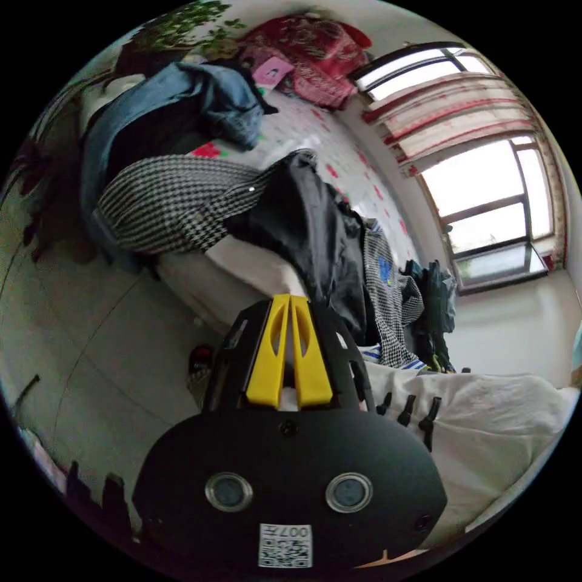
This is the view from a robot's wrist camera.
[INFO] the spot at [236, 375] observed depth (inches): 3
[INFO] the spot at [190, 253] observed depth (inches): 9
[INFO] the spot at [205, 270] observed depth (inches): 9
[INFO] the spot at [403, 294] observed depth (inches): 26
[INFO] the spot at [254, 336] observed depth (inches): 3
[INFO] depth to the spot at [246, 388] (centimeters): 6
